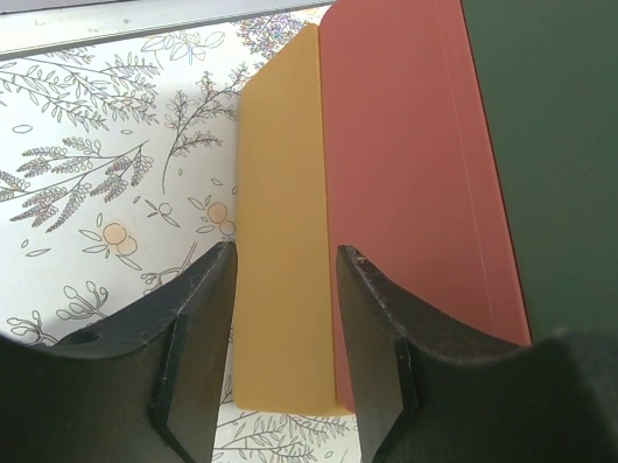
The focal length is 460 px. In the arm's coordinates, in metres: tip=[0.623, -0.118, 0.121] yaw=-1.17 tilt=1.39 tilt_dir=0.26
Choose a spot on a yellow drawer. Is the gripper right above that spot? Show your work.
Yellow drawer: pixel (281, 204)
Where the gripper would land: (166, 306)
Error right in the image ≈ 0.032 m
Error up in the image ≈ 0.044 m
Image right, in the arm's axes = (cos(yaw), sin(yaw)) = (cos(-1.17), sin(-1.17)) = (0.390, -0.921)
Image up, in the arm's axes = (-sin(yaw), cos(yaw)) = (0.921, 0.390)
Move = error right × image right + error up × image up = 0.032 × (0.390, -0.921) + 0.044 × (0.921, 0.390) = (0.053, -0.012) m
Goal = tip + move = (0.623, -0.118) + (0.053, -0.012) = (0.676, -0.130) m
Length of the move = √(0.053² + (-0.012)²) = 0.054 m
Lined up (within 0.02 m)? 0.054 ≥ 0.02, so no
